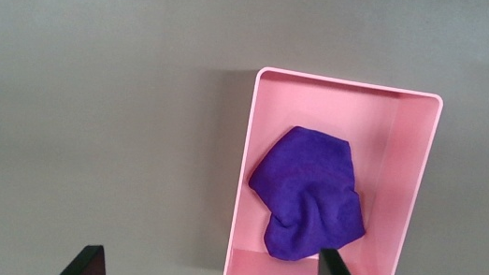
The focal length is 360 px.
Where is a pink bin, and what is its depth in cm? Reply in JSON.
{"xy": [388, 124], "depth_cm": 56.7}
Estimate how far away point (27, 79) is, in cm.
54.0
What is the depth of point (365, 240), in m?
0.606
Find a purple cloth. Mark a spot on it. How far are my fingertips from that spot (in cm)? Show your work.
Where the fingertips would meet: pixel (215, 255), depth ≈ 16.4 cm
Purple cloth: pixel (303, 179), depth ≈ 55.9 cm
Ahead = object depth - fingertip depth = 55.9 - 16.4 = 39.5 cm
Right of the fingertips ≈ 10.9 cm
Down from the fingertips ≈ 2.5 cm
Total distance = sqrt(ahead^2 + right^2 + down^2) = sqrt(39.5^2 + 10.9^2 + 2.5^2) = 41.1 cm
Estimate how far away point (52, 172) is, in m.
0.572
